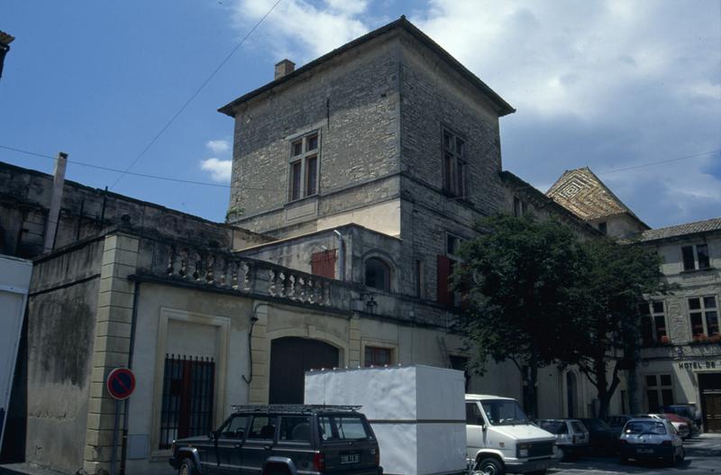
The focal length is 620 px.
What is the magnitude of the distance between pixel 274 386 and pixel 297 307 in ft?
6.75

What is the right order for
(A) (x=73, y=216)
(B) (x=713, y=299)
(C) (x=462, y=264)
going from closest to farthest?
1. (A) (x=73, y=216)
2. (C) (x=462, y=264)
3. (B) (x=713, y=299)

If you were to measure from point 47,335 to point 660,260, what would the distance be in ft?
79.2

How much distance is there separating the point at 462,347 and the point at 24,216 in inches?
603

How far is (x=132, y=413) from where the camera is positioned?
12.2 metres

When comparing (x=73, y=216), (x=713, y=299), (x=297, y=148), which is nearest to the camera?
(x=73, y=216)

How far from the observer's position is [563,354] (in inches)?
841

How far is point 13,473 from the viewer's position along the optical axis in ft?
41.3

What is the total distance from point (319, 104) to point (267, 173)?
379cm

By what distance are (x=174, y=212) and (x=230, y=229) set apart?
2.77 m

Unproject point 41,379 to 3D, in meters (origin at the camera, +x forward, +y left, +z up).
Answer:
(13.90, 7.12, -3.15)

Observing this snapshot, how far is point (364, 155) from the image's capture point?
23.5 meters

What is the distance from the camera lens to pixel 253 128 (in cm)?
2845

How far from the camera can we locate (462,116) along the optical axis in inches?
1055

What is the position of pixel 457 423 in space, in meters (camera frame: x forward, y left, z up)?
(12.53, -1.95, -3.73)

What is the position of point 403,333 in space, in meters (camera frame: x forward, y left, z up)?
(20.39, -1.40, -3.15)

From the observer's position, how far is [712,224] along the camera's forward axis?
130ft

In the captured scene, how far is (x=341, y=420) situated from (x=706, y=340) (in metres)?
35.4

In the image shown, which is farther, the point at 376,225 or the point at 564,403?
the point at 564,403

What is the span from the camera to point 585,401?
32438 millimetres

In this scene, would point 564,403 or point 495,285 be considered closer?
point 495,285

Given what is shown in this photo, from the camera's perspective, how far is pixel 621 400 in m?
39.4
